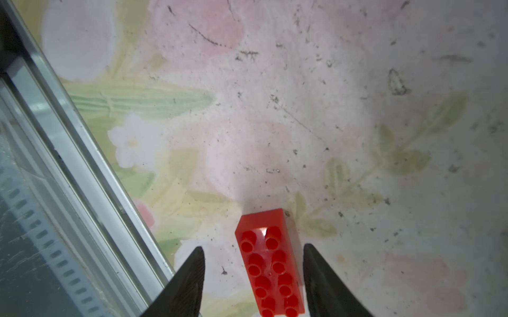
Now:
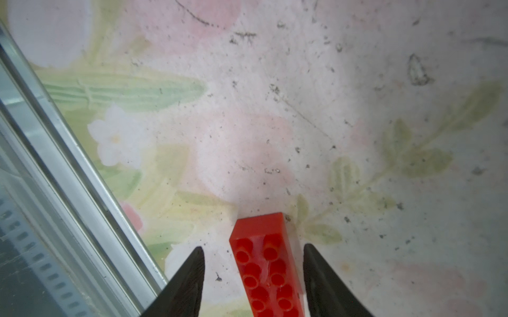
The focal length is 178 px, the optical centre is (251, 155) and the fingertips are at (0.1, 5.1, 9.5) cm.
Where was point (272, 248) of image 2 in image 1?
[274, 239]
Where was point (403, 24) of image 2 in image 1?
[382, 44]
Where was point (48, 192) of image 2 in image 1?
[68, 193]
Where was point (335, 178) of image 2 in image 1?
[328, 176]
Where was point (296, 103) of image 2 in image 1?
[293, 111]
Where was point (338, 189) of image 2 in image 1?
[332, 186]
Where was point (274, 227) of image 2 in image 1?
[275, 221]
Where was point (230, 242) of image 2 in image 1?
[236, 235]
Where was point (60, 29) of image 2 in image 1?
[87, 48]
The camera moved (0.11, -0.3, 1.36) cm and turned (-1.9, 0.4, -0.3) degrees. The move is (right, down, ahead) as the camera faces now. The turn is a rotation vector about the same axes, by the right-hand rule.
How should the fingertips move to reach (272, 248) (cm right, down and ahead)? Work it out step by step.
Same point in image 1: (274, 239)
Lens distortion: small
With the camera's turn undone = (274, 239) rotated by (1.9, -0.4, 0.3) degrees = (272, 232)
Shift in y = 232 - 248 = -16 px
Pixels from centre = 232 - 155 = 77 px
Depth = (focal length × move down - pixels from centre × move ahead) / shift = (178 × (-0.3) - 77 × 1.36) / (-16) = (-53.4 - 104.72) / (-16) = -158.12 / (-16) = 9.9 cm
Right of the camera ≈ 1.2 cm
Down from the camera ≈ 4.8 cm
From the fingertips = (right, down, depth) - fingertips = (1.2, 4.8, 9.9) - (0.1, 5.1, 9.5) = (1.1, -0.3, 0.4) cm
Would the fingertips close on that exact spot? yes
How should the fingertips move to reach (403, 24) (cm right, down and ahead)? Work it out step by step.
Same point in image 1: (382, 44)
Lens distortion: small
With the camera's turn undone = (382, 44) rotated by (1.9, -0.4, 0.3) degrees = (383, 37)
Shift in x = 383 - 403 = -20 px
Pixels from centre = 383 - 251 = 132 px
Depth = (focal length × move right - pixels from centre × move ahead) / shift = (178 × 0.11 - 132 × 1.36) / (-20) = (19.58 - 179.52) / (-20) = -159.94 / (-20) = 8.0 cm
Right of the camera ≈ 6.8 cm
Down from the camera ≈ -5.5 cm
From the fingertips = (right, down, depth) - fingertips = (6.8, -5.5, 8.0) - (0.1, 5.1, 9.5) = (6.7, -10.6, -1.5) cm
Would the fingertips close on that exact spot? no
